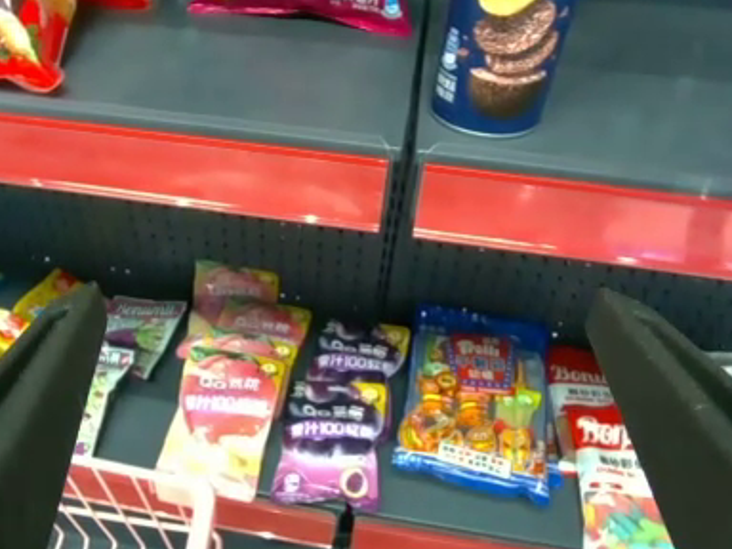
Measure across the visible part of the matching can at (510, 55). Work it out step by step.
True span ≈ 5.9 cm
Opposite edges: (445, 44), (554, 63)
Apparent span = √((554 − 445)² + (63 − 44)²) = 111 px
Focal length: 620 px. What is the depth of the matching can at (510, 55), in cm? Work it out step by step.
Depth = focal length × true span ÷ apparent span = 620 × 5.9 ÷ 111 = 33.0 cm
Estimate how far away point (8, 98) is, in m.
0.37
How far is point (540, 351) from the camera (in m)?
0.74
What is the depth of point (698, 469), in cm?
9.5
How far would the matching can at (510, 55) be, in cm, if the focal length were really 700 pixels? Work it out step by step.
Depth = focal length × true span ÷ apparent span = 700 × 5.9 ÷ 111 = 37.2 cm
